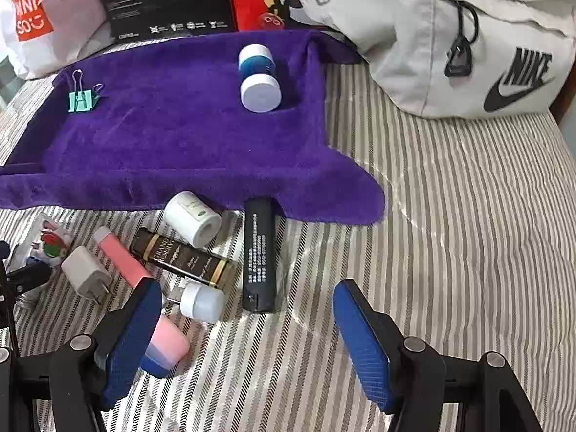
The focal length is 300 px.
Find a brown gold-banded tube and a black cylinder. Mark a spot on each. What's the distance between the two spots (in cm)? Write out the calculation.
Brown gold-banded tube: at (184, 261), depth ≈ 20.0 cm
Black cylinder: at (259, 254), depth ≈ 19.1 cm
Difference across the image ≈ 5.2 cm
Depth difference = 20.0 - 19.1 = 0.9 cm
Total distance = √(difference across the image² + depth difference²) = √(5.2² + 0.9²) = 5.3 cm
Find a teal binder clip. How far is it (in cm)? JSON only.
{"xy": [82, 100], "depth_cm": 31.4}
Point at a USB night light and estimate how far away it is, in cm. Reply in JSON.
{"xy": [201, 300], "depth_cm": 17.2}
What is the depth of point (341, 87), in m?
0.29
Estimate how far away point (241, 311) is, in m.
0.19
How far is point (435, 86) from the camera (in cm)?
20.9
